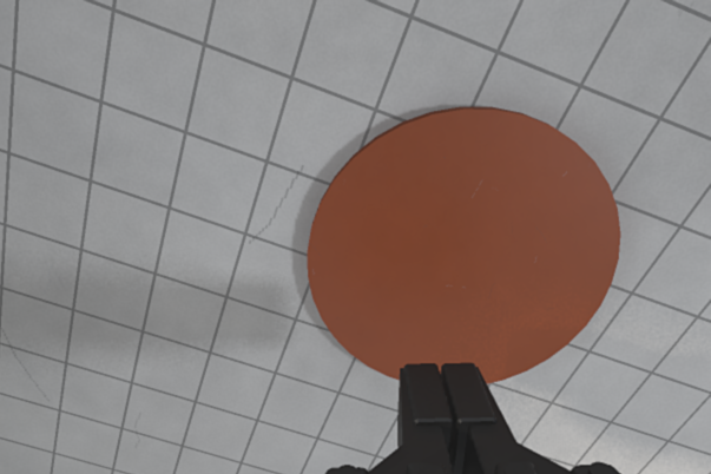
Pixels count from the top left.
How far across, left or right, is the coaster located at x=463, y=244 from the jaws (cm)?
1.2 centimeters to the right.
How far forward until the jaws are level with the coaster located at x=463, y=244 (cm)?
3.7 centimeters.
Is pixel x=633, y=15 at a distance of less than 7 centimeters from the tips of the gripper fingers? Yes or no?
No.
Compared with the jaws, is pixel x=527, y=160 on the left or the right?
Right.
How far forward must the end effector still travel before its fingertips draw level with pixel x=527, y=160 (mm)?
36 millimeters.
